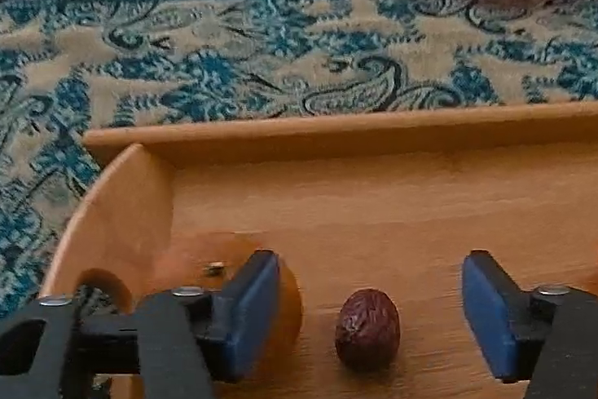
[request] Using the large orange fruit @ <208, 267> as the anchor, say whether the wrinkled brown date is right or left of it in the image.
[reply] right
[request] Is the wrinkled brown date wider than a width of 40mm? Write 1 for yes and 0 for no.
[reply] 0
[request] To put the wrinkled brown date at the large orange fruit @ <208, 267>, which way in the frame must it move? Answer with up or down.
[reply] up
